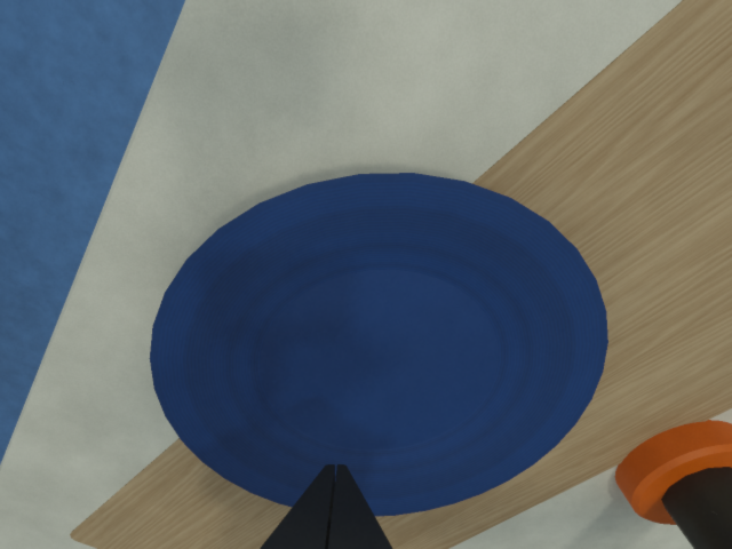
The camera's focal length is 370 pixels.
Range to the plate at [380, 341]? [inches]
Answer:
~7.6 inches.
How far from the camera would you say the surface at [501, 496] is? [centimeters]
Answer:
~27.7 centimeters.
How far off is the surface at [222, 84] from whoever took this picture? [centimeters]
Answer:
~13.8 centimeters.
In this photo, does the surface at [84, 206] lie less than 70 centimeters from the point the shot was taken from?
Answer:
No.
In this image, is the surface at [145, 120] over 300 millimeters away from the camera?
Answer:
No.
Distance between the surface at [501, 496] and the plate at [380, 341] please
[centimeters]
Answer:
~18.3 centimeters.
